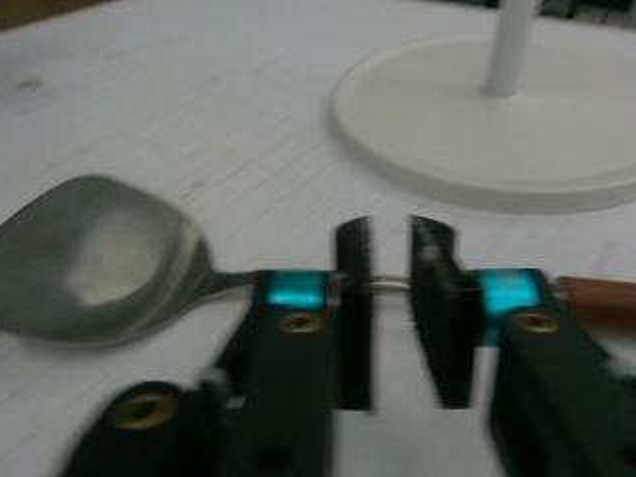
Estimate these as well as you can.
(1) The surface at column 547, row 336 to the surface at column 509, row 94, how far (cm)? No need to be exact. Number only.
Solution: 22
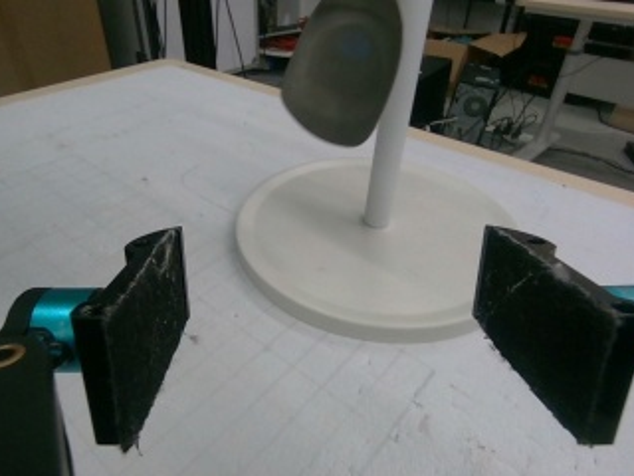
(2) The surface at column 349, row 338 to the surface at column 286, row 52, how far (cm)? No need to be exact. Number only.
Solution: 274
